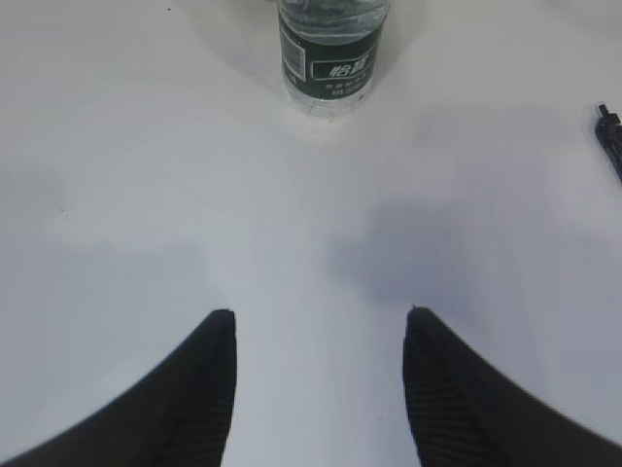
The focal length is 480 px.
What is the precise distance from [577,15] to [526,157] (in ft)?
0.416

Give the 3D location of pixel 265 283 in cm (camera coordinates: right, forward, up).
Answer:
(-2.8, 29.6, -4.1)

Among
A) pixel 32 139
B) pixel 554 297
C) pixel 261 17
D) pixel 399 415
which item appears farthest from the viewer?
pixel 261 17

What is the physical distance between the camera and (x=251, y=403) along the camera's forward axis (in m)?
0.275

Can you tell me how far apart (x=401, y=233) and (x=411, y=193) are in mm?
28

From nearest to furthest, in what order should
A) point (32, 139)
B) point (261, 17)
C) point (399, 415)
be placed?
point (399, 415) → point (32, 139) → point (261, 17)

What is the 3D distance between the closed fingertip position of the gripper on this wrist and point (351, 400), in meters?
0.173

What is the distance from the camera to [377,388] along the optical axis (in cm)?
27.8

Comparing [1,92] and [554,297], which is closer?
[554,297]

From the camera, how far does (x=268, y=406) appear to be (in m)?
0.275

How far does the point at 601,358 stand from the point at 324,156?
20.7 cm

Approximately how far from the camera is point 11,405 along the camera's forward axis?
27.5 cm

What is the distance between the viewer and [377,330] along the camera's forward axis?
0.943ft

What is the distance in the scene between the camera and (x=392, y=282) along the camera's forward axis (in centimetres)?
29.6

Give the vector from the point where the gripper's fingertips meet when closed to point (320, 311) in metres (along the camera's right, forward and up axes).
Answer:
(0.003, 0.170, -0.026)

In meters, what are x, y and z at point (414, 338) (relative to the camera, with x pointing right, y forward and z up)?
(0.023, 0.108, -0.027)

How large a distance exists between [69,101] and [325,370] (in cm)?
25.0

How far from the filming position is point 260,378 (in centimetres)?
27.9

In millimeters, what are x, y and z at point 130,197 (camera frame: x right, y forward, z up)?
(-118, 313, 13)

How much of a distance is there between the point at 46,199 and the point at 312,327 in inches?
7.49

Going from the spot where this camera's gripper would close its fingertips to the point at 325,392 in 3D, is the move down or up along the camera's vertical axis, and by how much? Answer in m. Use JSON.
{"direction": "down", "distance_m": 0.069}

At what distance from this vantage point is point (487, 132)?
0.328 meters

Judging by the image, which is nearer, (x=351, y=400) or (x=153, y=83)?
(x=351, y=400)

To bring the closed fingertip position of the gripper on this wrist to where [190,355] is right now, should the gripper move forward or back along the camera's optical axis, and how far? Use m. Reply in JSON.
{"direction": "back", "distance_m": 0.028}

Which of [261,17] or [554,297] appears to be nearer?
[554,297]

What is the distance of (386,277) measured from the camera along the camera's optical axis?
29.7 cm

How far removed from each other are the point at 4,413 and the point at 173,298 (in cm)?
11.1
